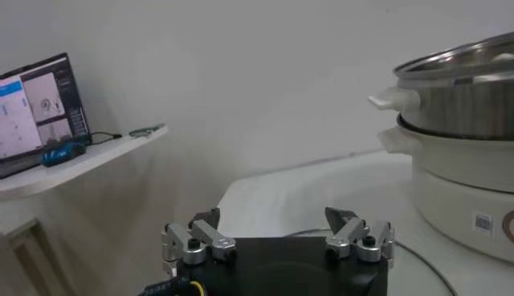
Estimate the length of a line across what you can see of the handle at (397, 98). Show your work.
True span ≈ 6.6 cm
Edges: (369, 96), (420, 101)
Span in the image = √((420 - 369)² + (101 - 96)²) = 51 px
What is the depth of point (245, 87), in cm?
71.1
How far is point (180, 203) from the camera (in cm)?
86.8
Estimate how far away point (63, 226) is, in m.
1.021
